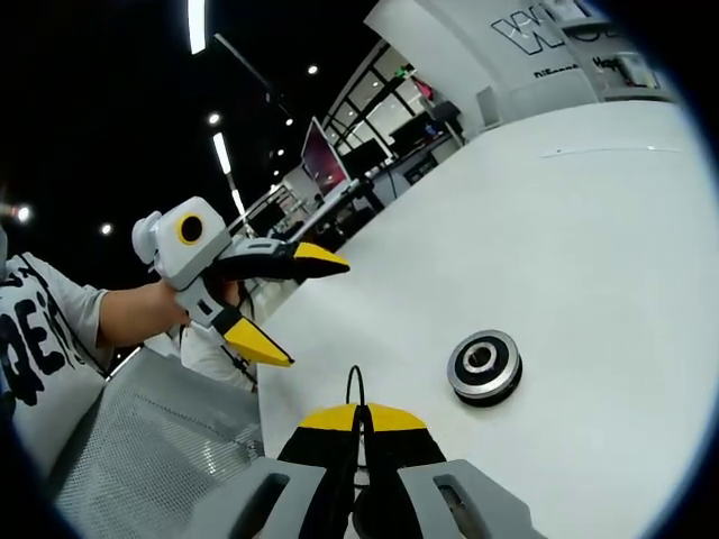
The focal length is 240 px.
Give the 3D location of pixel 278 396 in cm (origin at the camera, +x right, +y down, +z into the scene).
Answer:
(-9.9, 13.2, 24.5)

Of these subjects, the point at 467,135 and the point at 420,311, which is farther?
the point at 467,135

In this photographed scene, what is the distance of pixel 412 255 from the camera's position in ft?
1.009

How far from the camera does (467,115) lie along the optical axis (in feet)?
5.566

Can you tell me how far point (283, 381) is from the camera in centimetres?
26.6

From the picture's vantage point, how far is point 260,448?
0.691 ft

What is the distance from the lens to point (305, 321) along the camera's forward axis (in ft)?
1.232

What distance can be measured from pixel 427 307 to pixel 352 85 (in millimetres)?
4324

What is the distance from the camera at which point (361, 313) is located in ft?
0.905

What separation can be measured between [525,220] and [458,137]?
2378mm

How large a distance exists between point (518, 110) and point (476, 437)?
2146 millimetres

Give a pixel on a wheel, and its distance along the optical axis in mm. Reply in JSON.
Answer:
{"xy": [485, 364], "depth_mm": 110}

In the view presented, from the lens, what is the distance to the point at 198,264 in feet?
0.584

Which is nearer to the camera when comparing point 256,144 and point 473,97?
point 473,97

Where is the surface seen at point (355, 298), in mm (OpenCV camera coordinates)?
(-9, 18, 318)

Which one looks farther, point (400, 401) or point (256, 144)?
point (256, 144)

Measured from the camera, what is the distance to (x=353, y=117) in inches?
145.31

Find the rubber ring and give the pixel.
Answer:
(354,385)

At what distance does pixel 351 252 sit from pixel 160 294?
1.274 ft
